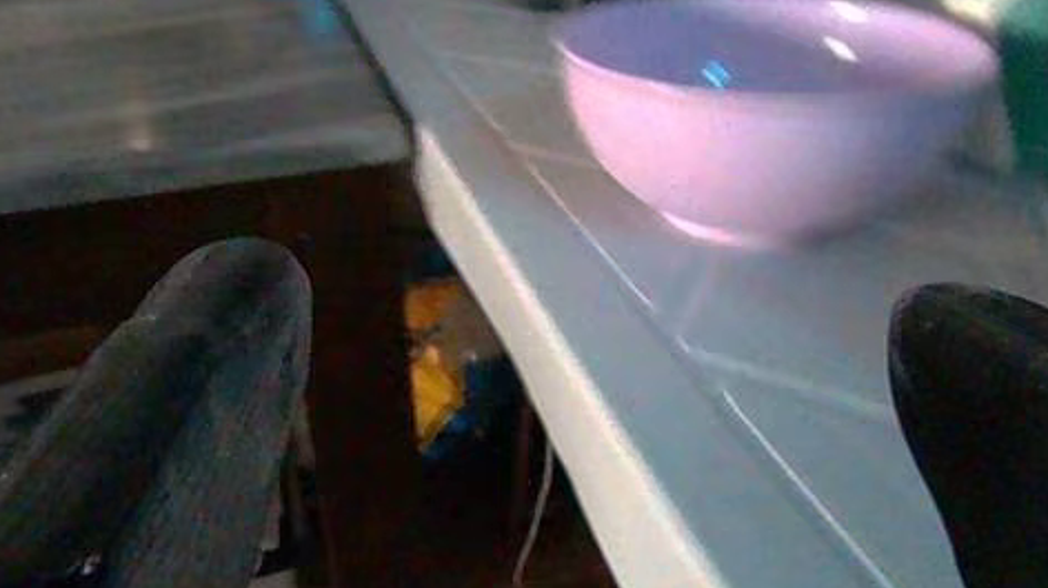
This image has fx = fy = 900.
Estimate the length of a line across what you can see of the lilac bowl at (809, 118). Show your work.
Actual size ≈ 12.2 cm
Endpoints: (576, 118), (969, 118)
Size in pixels = 969 - 576 = 393 px
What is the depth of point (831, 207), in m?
0.278
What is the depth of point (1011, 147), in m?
0.347
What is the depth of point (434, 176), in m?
0.405
